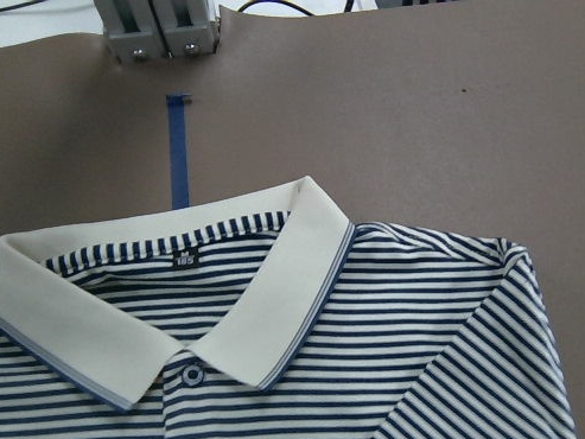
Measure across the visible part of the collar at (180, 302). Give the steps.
True size ≈ 17.0 cm
Edge pixels: (10, 336), (339, 272)
Size in pixels = sqrt((339 - 10)^2 + (336 - 272)^2) = 335 px
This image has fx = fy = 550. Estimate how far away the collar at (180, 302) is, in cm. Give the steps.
Depth = focal length * true size / size in pixels = 550 * 17.0 / 335 = 27.9 cm
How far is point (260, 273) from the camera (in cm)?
29.6
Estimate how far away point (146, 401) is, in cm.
27.5
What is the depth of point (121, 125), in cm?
34.1
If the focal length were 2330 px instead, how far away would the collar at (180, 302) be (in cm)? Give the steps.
Depth = focal length * true size / size in pixels = 2330 * 17.0 / 335 = 118.2 cm
